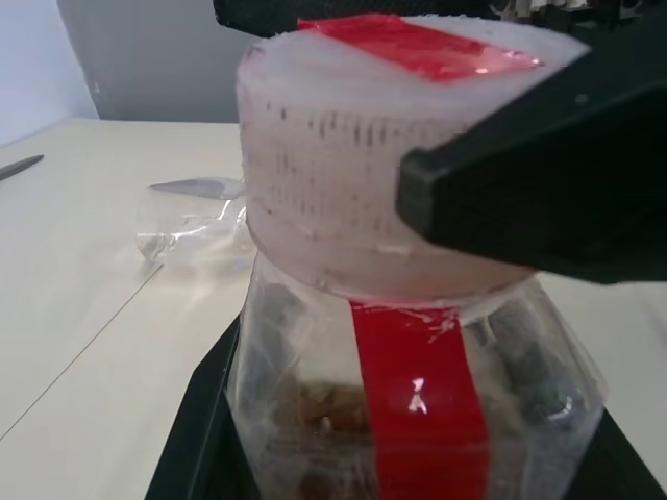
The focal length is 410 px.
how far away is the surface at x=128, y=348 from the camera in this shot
0.264 metres.
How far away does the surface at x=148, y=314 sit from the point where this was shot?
0.289 metres.
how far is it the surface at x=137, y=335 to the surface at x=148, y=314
0.020 metres.
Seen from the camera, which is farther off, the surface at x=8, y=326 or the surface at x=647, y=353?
The surface at x=8, y=326.
